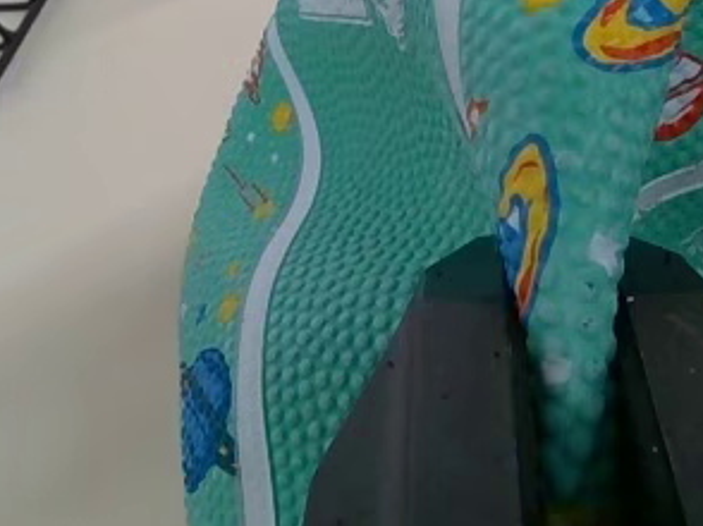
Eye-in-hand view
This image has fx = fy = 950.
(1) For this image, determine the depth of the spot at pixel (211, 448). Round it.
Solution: It's roughly 13 cm from the lens.
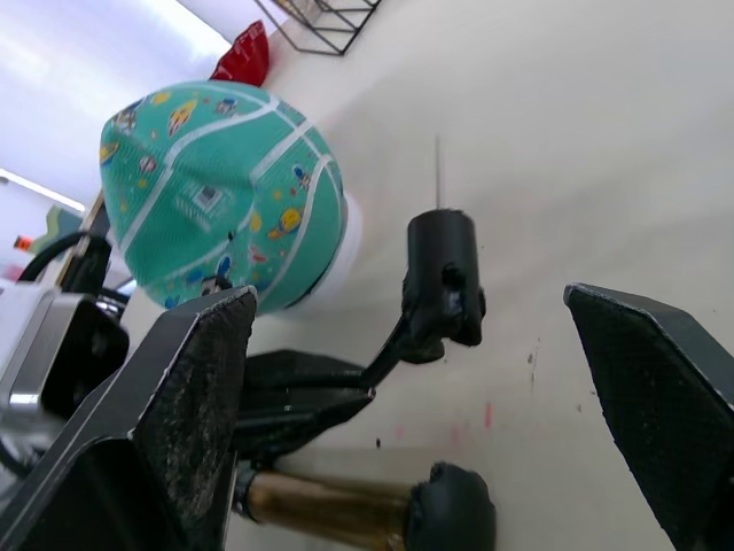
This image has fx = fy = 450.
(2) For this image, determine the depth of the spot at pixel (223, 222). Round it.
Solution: It's roughly 28 cm from the lens.
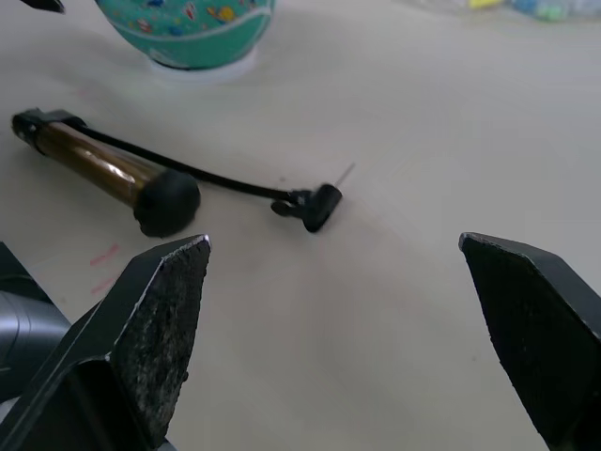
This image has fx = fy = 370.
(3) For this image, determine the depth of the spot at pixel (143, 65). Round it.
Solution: It's roughly 41 cm from the lens.
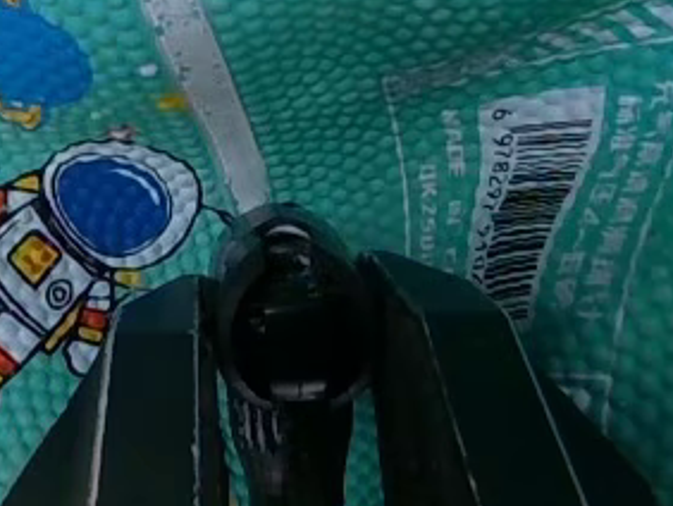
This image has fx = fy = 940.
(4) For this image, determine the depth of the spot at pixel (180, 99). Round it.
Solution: It's roughly 10 cm from the lens.
